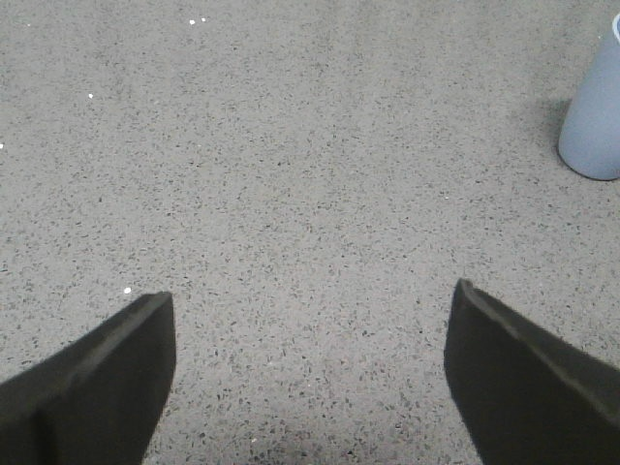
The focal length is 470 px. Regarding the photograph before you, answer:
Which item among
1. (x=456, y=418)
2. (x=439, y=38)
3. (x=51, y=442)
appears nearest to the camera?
(x=51, y=442)

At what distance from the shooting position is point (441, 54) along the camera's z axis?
0.46 m

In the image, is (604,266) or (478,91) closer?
(604,266)

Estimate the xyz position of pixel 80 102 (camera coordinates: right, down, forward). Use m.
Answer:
(-0.184, -0.087, 0.384)

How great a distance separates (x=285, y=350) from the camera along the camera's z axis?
10.64 inches

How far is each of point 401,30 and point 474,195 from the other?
213 mm

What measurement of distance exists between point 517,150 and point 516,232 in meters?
0.08

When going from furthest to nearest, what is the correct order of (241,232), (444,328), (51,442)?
(241,232) → (444,328) → (51,442)

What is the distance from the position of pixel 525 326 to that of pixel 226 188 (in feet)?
0.89

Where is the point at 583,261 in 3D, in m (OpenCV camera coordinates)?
(0.183, 0.034, 0.321)

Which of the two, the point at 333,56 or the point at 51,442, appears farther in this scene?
the point at 333,56

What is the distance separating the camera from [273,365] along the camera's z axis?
26.5 cm

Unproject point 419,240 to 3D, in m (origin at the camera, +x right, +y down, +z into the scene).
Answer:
(0.074, 0.020, 0.322)

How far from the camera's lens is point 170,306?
0.362ft

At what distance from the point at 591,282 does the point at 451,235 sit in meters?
0.09

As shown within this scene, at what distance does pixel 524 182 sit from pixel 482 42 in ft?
0.60

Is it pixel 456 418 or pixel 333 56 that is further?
pixel 333 56

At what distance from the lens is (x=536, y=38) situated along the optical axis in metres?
0.48

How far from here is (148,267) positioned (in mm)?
297

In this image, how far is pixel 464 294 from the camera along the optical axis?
0.341 ft

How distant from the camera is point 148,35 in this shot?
44.4 cm

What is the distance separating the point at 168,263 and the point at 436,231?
0.18 meters

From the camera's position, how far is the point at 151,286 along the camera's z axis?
11.38 inches
